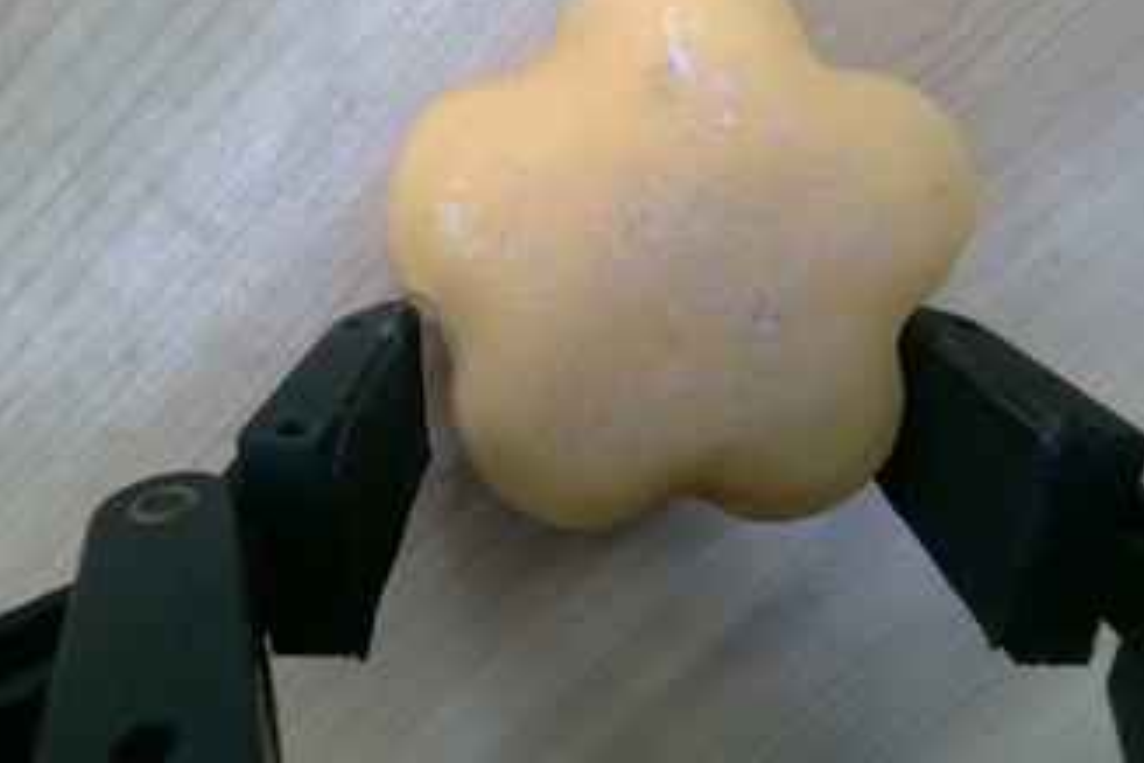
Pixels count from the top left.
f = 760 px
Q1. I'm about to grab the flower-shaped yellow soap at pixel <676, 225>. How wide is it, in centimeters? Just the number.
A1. 5.9

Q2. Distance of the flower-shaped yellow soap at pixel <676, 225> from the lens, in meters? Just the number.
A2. 0.074

